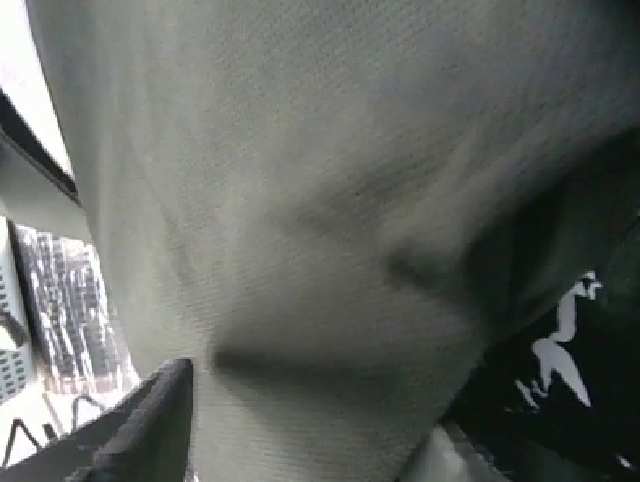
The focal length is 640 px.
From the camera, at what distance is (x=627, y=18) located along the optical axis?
7.6 cm

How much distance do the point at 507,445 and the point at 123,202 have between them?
0.14 metres

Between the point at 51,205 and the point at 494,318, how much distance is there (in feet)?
0.72

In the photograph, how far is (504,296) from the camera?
9.8 cm

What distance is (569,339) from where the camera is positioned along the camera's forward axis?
0.11m

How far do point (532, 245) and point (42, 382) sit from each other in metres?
0.70

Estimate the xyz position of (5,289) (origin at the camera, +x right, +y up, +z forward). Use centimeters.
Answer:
(-31.2, -4.8, 61.5)

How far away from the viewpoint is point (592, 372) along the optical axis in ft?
0.36

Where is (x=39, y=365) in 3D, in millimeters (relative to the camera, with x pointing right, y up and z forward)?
(-308, -137, 678)

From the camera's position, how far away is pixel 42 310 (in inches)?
22.40

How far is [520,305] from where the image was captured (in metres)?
0.10

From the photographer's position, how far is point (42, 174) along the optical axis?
257 millimetres

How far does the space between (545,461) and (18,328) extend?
199 mm

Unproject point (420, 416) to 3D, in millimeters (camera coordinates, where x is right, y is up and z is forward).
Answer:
(17, -30, 109)

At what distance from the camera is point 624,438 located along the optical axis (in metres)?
0.11

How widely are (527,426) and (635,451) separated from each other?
0.02 meters

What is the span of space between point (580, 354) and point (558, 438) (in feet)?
0.06

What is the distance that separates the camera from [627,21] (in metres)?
0.08
